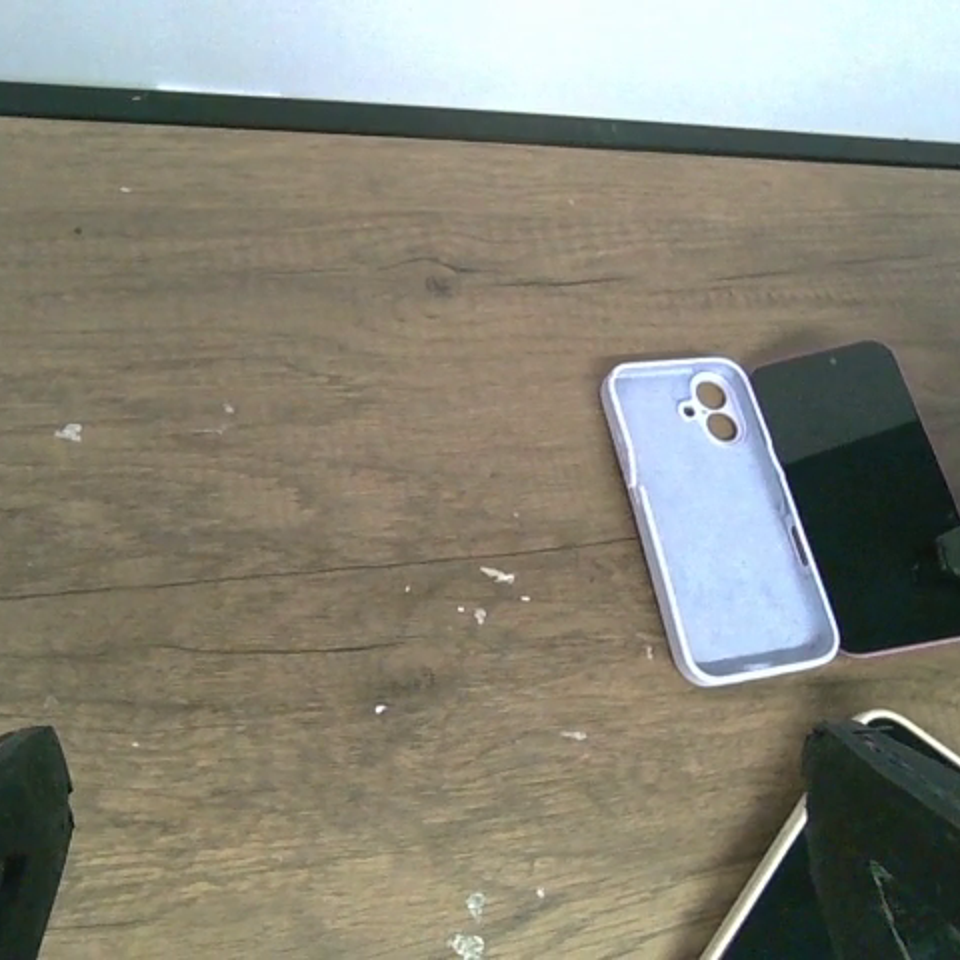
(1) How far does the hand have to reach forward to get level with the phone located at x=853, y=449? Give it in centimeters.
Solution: ~28.5 cm
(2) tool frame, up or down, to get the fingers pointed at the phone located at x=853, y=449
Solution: down
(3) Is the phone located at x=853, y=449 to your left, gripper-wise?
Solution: no
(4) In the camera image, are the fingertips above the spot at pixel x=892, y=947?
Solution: yes
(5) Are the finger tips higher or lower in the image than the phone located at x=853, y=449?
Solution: lower
